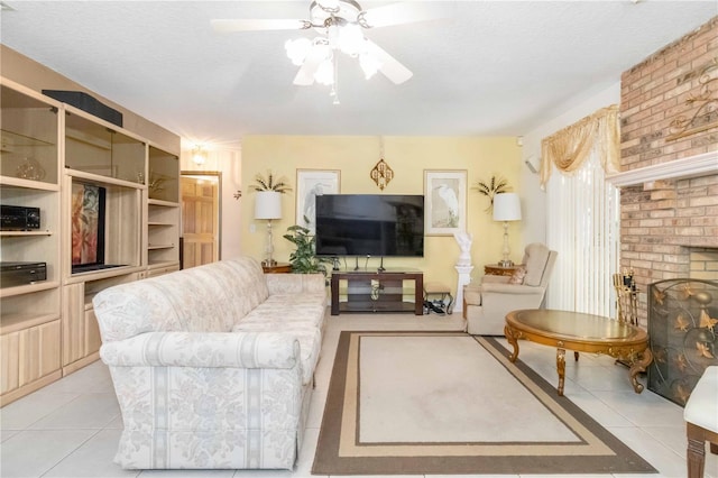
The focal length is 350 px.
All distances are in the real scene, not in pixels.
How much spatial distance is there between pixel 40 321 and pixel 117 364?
1.47 meters

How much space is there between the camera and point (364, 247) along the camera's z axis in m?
4.93

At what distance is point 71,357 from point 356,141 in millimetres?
4025

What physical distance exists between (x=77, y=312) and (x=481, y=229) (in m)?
4.76

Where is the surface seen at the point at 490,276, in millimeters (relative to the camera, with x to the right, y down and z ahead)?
(1612, 460, 4340)

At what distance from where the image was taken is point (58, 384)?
2.57 metres

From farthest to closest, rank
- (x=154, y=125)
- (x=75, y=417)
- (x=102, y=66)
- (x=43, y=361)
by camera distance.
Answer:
1. (x=154, y=125)
2. (x=102, y=66)
3. (x=43, y=361)
4. (x=75, y=417)

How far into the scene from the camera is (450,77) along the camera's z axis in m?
3.15

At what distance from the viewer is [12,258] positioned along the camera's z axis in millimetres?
2561

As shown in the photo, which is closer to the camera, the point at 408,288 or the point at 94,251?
the point at 94,251

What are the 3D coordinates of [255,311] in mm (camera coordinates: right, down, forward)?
(-863, 602, 2951)

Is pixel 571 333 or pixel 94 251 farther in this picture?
pixel 94 251

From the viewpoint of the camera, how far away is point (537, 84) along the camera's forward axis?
3.31 meters

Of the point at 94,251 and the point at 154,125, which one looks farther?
the point at 154,125

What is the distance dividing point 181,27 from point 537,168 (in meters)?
4.23

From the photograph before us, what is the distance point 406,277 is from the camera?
4.68m

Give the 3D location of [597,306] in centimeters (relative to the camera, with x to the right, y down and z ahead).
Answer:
(239, 68, 355)

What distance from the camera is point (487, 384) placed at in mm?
2570

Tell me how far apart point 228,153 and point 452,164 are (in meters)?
3.75

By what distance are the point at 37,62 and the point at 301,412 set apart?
3.51 m

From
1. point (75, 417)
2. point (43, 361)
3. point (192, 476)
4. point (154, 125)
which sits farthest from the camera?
point (154, 125)

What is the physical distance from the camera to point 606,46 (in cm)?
262

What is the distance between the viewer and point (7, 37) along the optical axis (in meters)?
2.54
